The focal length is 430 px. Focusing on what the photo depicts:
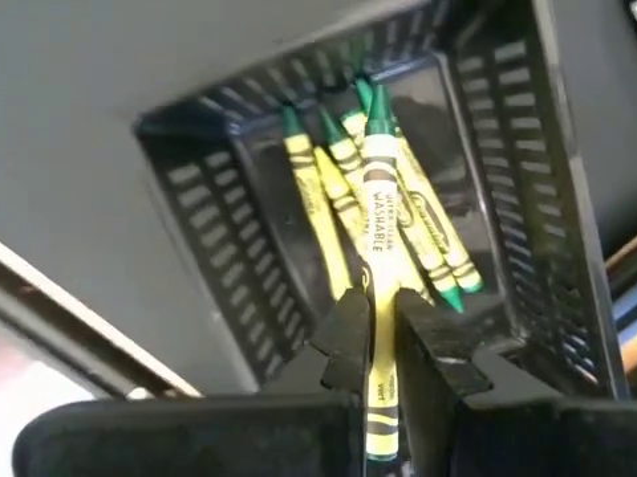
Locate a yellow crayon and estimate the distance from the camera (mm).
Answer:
(378, 217), 111 mm

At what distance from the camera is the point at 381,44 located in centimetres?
12.0

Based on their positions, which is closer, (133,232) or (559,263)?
(559,263)

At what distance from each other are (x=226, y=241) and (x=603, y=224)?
0.481 feet

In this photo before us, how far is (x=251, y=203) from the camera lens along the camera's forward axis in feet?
0.532

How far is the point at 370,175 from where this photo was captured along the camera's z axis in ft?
0.378

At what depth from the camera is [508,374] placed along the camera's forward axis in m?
0.066

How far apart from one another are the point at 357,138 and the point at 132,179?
0.089 metres

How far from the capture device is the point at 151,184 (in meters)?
0.115

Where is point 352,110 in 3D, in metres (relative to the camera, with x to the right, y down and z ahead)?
(0.012, -0.046, 0.153)

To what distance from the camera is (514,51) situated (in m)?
0.112

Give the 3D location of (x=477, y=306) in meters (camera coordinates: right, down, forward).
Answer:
(0.067, 0.029, 0.178)

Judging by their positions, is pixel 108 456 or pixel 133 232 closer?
pixel 108 456

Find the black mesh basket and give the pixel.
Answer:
[227,227]

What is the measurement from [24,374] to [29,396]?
0.013 m

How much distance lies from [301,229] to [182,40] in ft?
0.261

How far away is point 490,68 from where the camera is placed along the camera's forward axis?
0.127 meters

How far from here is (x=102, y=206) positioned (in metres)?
0.175

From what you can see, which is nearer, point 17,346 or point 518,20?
point 518,20
